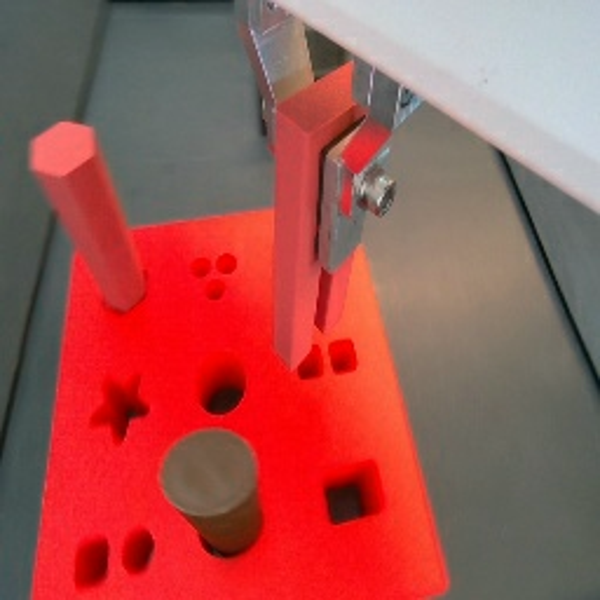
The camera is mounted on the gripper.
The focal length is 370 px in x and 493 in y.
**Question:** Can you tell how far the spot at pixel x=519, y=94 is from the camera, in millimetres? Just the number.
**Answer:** 65

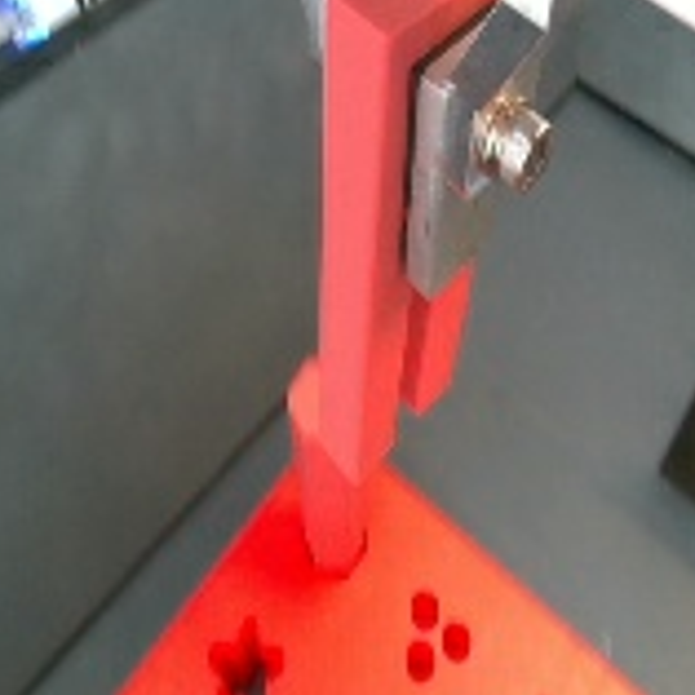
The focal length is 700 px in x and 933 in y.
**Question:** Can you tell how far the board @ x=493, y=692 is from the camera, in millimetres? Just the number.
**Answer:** 338

